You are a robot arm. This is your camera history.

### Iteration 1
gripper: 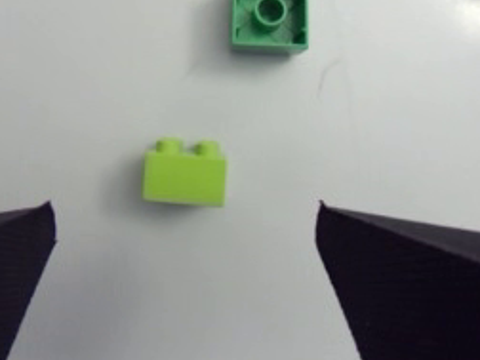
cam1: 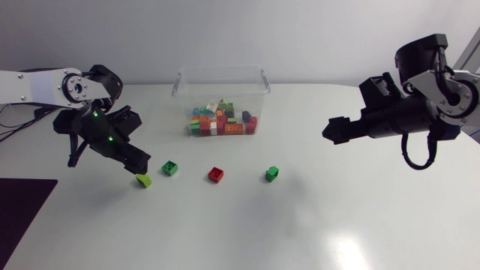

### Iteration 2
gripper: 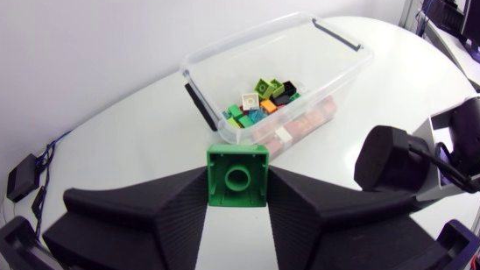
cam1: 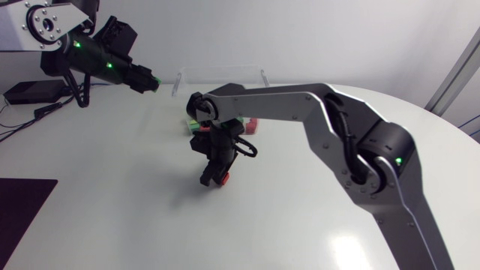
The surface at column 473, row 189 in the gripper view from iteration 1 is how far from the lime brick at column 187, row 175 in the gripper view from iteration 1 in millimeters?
149
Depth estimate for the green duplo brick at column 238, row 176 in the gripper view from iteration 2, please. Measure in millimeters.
106
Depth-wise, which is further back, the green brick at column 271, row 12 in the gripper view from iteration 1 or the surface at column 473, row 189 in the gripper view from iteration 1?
surface at column 473, row 189 in the gripper view from iteration 1
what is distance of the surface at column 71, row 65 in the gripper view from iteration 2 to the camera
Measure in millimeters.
363
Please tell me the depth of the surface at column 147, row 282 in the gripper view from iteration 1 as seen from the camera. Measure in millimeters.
202
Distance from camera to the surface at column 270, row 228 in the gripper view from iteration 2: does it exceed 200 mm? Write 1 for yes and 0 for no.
1
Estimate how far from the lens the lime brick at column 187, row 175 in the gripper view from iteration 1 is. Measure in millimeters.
164
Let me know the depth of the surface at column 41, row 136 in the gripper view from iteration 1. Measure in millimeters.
189
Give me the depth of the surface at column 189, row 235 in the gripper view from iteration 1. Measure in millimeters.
199
